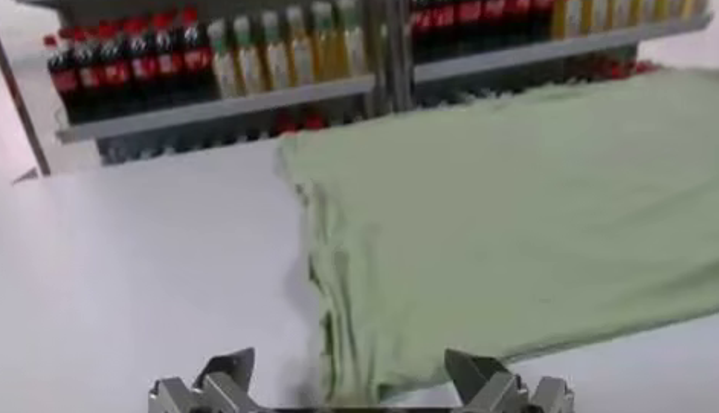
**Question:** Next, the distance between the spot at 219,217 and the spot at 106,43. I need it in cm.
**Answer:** 110.2 centimeters

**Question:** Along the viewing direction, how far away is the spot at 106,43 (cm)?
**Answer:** 128.6 centimeters

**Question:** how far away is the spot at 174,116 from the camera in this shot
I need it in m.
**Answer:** 1.336 meters

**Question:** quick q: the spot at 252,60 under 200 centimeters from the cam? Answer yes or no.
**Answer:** yes

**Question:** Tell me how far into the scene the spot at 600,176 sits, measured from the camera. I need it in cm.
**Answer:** 41.9 centimeters

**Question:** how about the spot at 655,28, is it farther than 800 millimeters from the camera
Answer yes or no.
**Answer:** yes

